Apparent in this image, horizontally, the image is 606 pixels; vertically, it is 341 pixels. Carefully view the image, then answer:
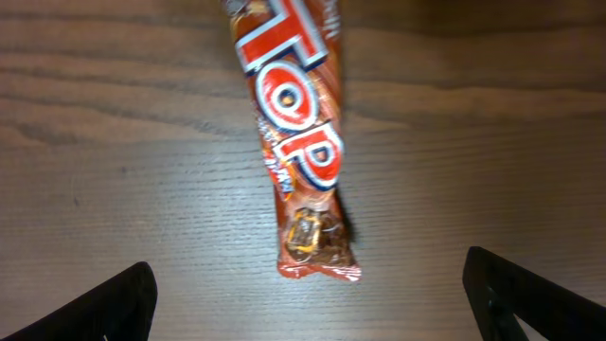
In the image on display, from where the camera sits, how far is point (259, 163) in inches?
6.89

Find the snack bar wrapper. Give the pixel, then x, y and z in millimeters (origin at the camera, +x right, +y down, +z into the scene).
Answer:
(298, 142), at (-1, -12, 143)

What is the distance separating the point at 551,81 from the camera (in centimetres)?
16.1

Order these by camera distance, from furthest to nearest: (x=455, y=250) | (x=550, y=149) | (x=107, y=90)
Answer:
1. (x=455, y=250)
2. (x=550, y=149)
3. (x=107, y=90)

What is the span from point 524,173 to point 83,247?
27.8 cm

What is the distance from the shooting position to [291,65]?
0.128 meters

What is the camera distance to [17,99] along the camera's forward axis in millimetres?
156

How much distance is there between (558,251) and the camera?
209mm

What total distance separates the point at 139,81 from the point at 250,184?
0.258 feet

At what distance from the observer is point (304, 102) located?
0.134 meters

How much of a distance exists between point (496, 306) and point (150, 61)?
0.557 ft

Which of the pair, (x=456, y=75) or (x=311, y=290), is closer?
(x=456, y=75)

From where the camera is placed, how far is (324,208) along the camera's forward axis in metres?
0.161

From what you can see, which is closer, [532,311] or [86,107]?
[532,311]

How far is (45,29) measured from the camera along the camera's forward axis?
0.143m

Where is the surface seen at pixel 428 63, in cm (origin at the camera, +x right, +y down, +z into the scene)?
(6.5, -5.4, 15.6)

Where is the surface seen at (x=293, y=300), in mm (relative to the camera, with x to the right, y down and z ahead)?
(-5, 94, 220)

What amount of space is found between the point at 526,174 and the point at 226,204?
182 millimetres
